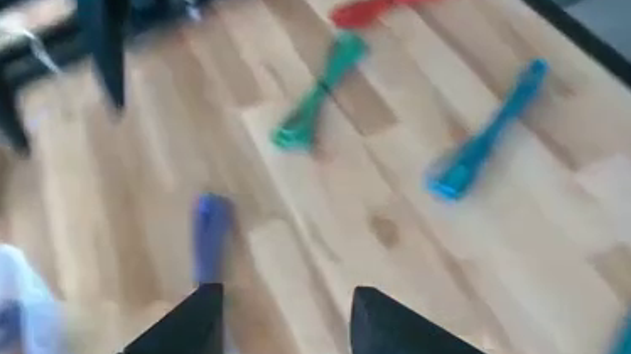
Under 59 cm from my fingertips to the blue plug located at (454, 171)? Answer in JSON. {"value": true}
